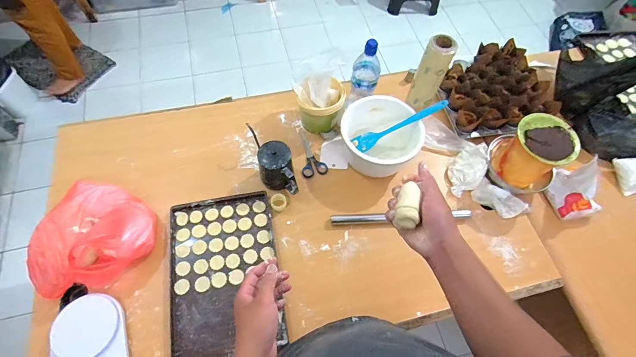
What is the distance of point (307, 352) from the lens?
45.7 cm

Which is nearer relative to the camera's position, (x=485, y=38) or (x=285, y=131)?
(x=285, y=131)

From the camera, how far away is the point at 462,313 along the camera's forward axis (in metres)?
0.453

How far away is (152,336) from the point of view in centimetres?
70.4

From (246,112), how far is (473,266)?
0.757 m

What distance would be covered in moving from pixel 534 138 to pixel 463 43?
1.738 metres

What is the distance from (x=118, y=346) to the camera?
2.220 feet

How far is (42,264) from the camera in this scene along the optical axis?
711mm

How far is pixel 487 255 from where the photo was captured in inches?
32.58

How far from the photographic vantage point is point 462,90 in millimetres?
971

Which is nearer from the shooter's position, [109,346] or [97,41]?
[109,346]

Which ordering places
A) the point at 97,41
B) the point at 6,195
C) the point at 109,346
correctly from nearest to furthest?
1. the point at 109,346
2. the point at 6,195
3. the point at 97,41

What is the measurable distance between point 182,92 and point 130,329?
166.9 centimetres

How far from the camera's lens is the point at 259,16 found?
238.3 centimetres

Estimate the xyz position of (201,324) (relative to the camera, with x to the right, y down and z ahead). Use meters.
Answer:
(-0.251, 0.316, 0.714)

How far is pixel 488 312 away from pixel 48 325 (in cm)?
82.0

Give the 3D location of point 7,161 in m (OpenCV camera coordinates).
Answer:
(-1.622, -0.091, 1.731)

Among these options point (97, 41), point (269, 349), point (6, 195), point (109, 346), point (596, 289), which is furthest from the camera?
point (97, 41)

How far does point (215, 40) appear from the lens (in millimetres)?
2260

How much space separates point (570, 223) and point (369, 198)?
0.528 meters

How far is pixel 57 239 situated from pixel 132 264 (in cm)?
17.7

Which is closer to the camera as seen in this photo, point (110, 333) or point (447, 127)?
point (110, 333)

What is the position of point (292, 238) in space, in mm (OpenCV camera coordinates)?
(-63, 149, 818)
